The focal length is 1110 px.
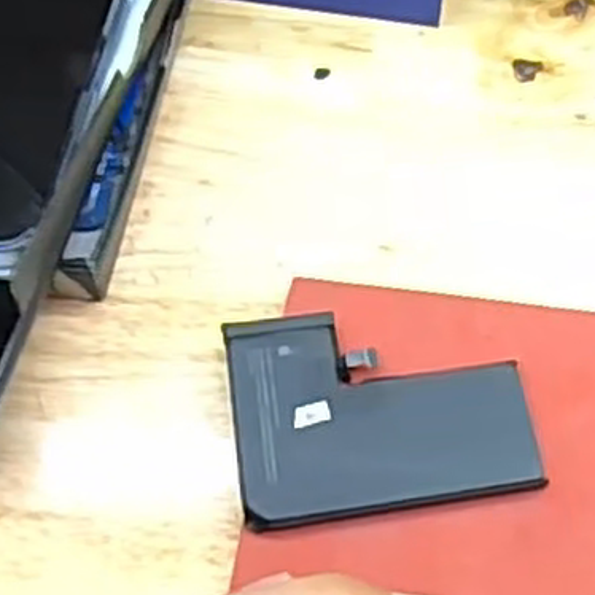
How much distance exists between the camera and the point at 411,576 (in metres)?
0.274

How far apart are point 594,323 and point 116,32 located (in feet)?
0.544

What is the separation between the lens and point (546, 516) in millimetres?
281

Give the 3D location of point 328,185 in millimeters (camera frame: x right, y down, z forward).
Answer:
(10, -35, 348)

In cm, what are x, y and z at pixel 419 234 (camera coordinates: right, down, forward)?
(3.7, -1.9, 33.5)

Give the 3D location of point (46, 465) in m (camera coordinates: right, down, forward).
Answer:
(-0.065, 0.043, 0.301)

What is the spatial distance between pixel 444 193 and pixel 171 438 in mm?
113

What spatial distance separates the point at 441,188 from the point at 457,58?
56 mm

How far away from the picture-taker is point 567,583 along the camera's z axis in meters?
0.273

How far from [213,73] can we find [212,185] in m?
0.046

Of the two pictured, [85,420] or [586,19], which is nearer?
[85,420]

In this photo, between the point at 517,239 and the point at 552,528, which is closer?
the point at 552,528

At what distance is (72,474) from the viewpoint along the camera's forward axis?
299 millimetres

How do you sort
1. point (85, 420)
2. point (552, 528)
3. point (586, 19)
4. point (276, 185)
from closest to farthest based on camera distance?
point (552, 528)
point (85, 420)
point (276, 185)
point (586, 19)

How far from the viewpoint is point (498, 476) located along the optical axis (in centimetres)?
28.5

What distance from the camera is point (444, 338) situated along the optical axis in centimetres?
30.8

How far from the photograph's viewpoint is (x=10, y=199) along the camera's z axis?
0.299 meters

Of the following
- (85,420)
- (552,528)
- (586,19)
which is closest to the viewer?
(552,528)

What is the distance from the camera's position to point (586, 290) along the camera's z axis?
12.68 inches

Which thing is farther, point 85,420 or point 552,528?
point 85,420

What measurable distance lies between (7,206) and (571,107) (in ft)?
0.600

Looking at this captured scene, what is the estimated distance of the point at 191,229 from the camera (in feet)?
1.115

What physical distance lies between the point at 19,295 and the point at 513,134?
16.4cm
